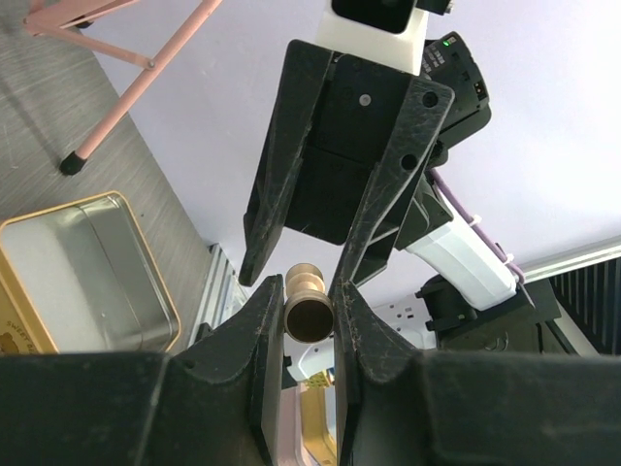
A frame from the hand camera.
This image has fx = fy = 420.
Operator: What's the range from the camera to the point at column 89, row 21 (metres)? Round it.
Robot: 0.49m or so.
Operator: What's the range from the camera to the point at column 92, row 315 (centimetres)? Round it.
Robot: The camera is 44cm from the point at column 92, row 315.
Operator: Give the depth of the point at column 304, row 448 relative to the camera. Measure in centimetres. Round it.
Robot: About 79cm.
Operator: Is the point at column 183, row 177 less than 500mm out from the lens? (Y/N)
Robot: N
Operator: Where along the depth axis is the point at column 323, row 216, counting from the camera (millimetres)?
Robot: Depth: 239mm.
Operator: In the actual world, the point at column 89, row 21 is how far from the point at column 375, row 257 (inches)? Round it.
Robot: About 19in apart.
